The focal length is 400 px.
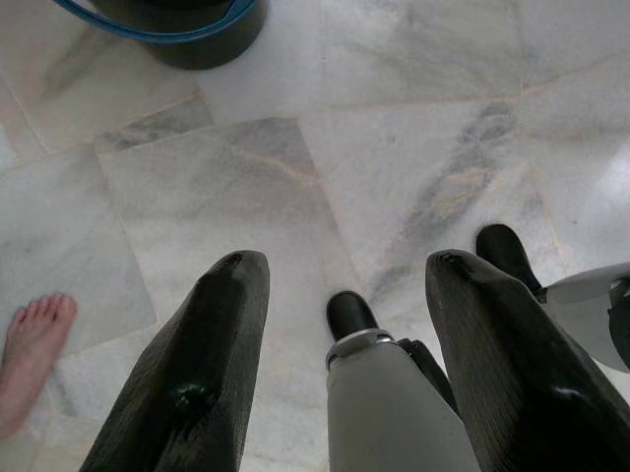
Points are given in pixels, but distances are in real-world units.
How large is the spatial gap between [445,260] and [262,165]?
588 mm

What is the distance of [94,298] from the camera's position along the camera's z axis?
654 mm

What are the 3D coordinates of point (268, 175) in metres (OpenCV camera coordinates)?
(-0.084, -0.096, 0.655)

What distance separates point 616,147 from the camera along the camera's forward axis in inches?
26.11

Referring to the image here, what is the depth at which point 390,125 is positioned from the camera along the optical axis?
0.655 metres

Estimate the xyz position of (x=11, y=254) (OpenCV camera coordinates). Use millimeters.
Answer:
(-512, 33, 658)

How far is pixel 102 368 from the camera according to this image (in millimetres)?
653

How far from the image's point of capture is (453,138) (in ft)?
2.149

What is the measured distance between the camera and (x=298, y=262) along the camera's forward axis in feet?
2.130

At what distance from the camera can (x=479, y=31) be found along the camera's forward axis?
660mm

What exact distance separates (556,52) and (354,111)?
35.2cm

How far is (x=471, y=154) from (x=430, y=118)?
3.52 inches

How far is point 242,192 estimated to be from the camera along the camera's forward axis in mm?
655

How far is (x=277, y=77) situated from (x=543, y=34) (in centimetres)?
45.0

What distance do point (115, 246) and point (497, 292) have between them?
2.264ft

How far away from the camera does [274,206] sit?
0.653 metres

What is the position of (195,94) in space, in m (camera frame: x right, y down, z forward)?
(-0.206, -0.231, 0.659)

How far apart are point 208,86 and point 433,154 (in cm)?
38.9
